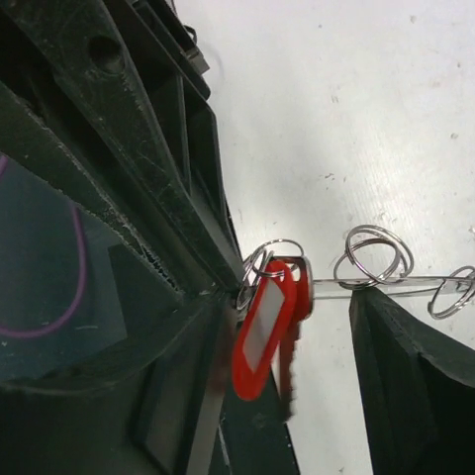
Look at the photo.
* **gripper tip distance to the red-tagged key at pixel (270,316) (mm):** 17
